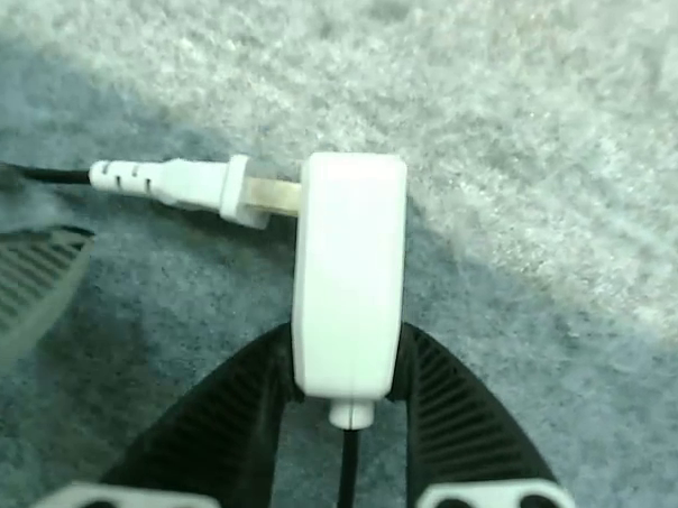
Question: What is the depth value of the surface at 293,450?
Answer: ~15.0 centimeters

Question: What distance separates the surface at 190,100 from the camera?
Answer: ~12.9 centimeters

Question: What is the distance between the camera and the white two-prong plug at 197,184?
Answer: ~12.4 centimeters

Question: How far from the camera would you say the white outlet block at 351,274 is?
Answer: ~10.6 centimeters

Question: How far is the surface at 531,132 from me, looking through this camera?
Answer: ~12.5 centimeters

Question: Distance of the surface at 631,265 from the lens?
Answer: ~13.1 centimeters

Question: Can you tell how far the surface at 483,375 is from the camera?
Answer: ~14.1 centimeters

